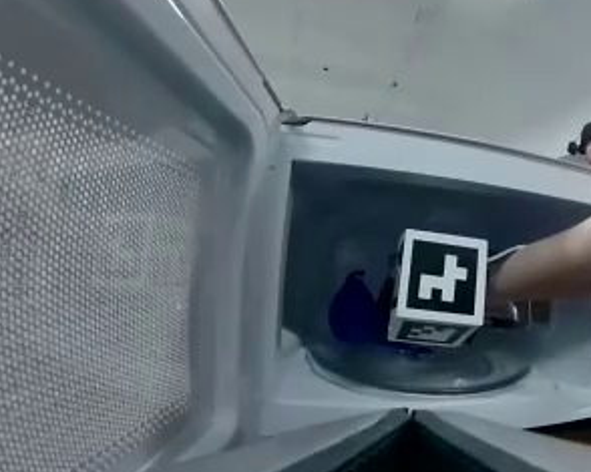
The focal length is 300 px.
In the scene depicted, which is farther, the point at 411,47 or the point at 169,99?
the point at 411,47

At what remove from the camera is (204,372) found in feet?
0.509

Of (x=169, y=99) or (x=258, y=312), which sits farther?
(x=258, y=312)

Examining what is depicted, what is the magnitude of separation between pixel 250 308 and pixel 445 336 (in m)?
0.144

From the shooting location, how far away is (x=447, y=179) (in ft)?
0.670

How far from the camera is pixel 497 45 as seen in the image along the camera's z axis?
2.710m

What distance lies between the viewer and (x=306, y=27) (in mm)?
3485

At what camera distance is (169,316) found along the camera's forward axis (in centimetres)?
13.4

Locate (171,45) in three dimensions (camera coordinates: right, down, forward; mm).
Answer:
(-46, -64, 100)

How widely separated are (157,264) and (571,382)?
0.334m

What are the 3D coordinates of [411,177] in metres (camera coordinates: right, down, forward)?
(0.083, -0.045, 0.212)

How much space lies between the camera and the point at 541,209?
215 mm

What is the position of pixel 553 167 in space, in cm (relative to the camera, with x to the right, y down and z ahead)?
(20.5, -6.3, 18.5)

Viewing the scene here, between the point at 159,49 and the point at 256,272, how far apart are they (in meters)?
0.133

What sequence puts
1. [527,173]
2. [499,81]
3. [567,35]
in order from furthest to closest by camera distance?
[499,81] → [567,35] → [527,173]

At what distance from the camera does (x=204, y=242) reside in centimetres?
15.6

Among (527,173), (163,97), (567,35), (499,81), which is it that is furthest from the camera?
(499,81)

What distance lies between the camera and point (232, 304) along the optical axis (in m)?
0.169

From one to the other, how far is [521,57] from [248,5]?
3.269 m

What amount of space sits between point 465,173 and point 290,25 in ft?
13.742

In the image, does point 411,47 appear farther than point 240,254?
Yes

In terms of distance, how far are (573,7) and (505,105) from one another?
1.441 m

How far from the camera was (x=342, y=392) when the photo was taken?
221mm
